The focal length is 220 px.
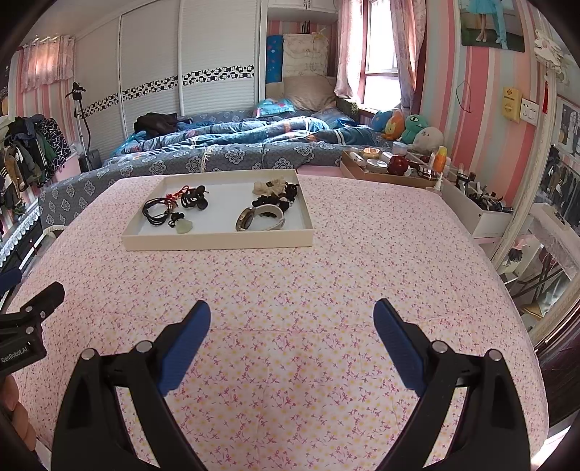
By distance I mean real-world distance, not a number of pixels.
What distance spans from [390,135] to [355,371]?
1395mm

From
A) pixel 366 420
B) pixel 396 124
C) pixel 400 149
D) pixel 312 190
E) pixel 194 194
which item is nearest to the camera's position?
pixel 366 420

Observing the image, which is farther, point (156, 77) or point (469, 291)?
point (156, 77)

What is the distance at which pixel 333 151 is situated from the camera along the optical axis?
0.863m

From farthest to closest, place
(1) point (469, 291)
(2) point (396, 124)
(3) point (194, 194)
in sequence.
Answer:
(2) point (396, 124) → (3) point (194, 194) → (1) point (469, 291)

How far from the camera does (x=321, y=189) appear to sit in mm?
514

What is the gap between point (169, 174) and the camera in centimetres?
81.6

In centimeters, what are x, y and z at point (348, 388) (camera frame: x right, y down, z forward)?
(5.9, 15.3, 18.3)

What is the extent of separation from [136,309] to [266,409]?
0.210 m

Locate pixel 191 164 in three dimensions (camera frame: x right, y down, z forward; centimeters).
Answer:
(-40.6, -30.1, 81.3)

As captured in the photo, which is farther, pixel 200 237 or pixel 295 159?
pixel 295 159

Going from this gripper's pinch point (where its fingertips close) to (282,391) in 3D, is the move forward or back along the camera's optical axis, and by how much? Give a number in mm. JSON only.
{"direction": "forward", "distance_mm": 52}

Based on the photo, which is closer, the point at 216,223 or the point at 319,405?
the point at 319,405

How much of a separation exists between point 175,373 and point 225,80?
290.0 centimetres

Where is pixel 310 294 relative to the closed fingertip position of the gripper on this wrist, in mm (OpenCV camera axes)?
(25, 36, 154)

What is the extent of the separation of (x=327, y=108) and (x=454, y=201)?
6.653 ft

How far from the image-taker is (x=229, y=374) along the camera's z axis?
0.193m

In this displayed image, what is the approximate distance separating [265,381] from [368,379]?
4.20 inches

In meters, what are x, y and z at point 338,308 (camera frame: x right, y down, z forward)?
(0.059, 0.089, 0.265)

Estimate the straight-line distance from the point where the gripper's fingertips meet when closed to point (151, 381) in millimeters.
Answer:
92

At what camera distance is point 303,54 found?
6.635 ft

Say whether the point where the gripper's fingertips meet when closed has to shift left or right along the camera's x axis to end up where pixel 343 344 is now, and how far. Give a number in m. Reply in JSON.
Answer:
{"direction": "right", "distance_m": 0.059}

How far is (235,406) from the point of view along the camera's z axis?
0.541 feet

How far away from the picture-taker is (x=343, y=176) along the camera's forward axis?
0.810 meters

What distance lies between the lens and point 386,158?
0.707 meters

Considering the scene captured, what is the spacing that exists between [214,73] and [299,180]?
2.526m

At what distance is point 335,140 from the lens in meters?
1.033
